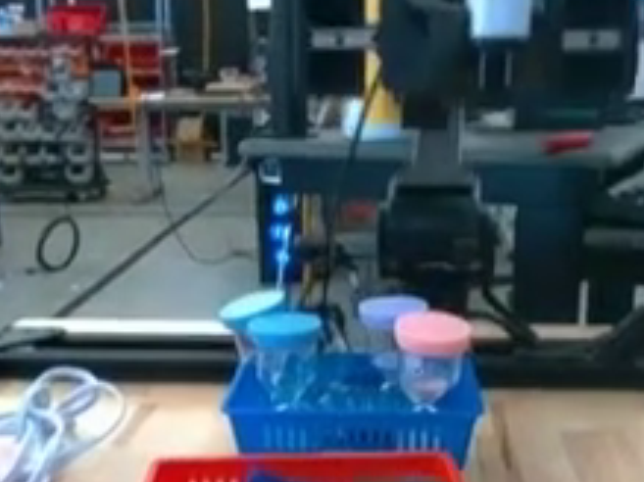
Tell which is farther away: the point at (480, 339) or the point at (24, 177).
the point at (24, 177)
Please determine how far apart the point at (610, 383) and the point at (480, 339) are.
112 mm
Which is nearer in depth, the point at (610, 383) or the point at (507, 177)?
the point at (610, 383)
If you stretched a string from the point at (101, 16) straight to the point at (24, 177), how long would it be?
959 mm
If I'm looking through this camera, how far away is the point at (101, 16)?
4969 mm
